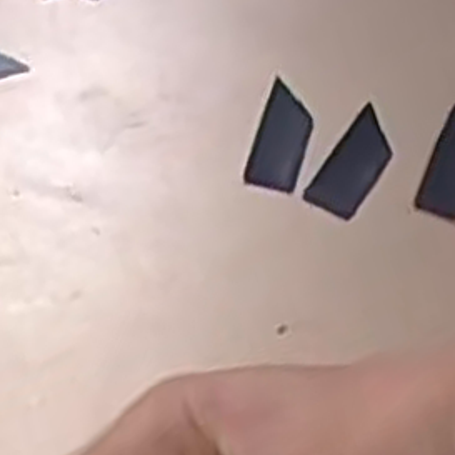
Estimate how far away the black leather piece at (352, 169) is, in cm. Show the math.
Endpoints: (372, 103), (304, 200)
True size: about 5.3 cm
Size in pixels = sqrt((372 - 304)^2 + (200 - 103)^2) = 118 px
Focal length: about 1190 px
Depth = focal length * true size / size in pixels = 1190 * 5.3 / 118 = 53.4 cm
